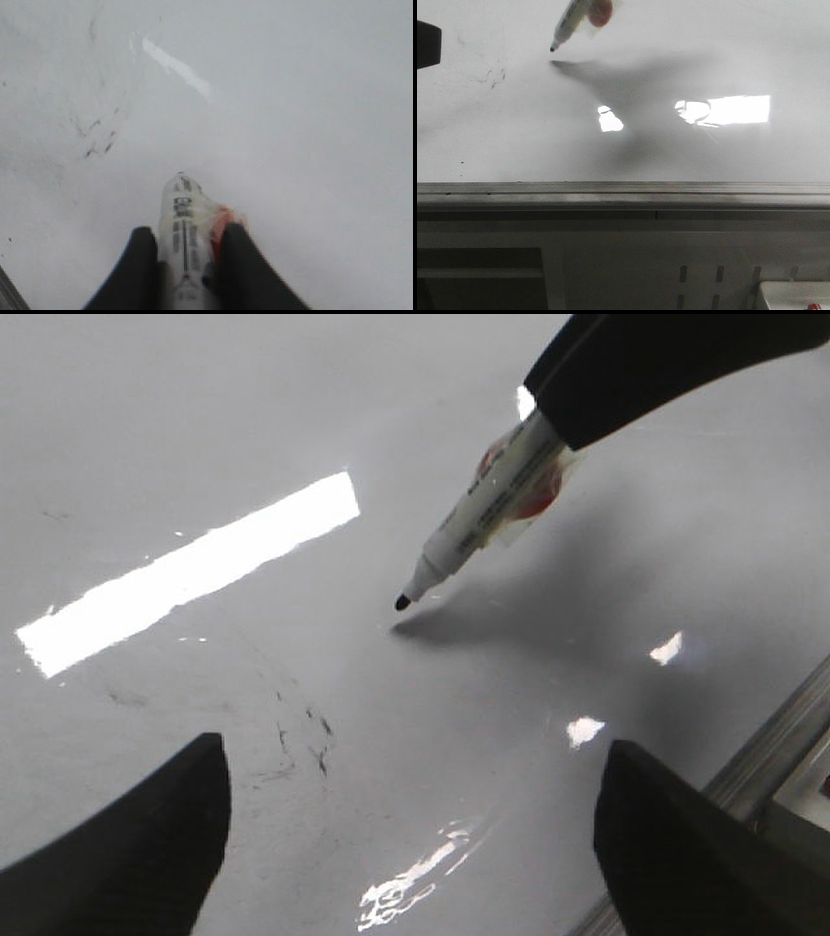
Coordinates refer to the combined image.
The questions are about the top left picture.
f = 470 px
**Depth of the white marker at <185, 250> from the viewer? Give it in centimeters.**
Close to 11 centimeters.

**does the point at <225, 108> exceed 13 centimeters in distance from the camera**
yep

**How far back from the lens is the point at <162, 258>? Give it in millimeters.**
Depth: 108 millimeters.

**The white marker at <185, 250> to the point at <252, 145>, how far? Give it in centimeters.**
Roughly 10 centimeters.

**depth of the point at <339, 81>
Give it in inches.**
Maybe 7 inches.

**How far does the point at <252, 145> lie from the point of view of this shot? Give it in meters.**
Maybe 0.20 meters.

